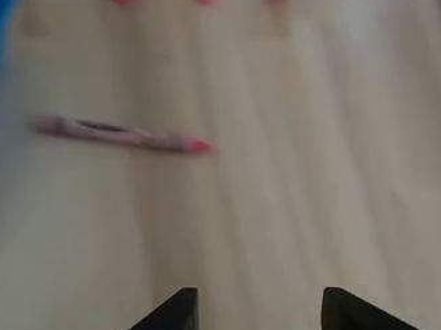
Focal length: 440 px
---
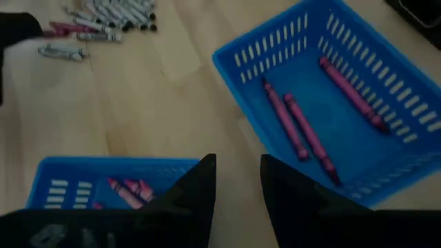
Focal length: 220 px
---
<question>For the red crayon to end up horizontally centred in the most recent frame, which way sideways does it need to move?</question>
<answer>left</answer>
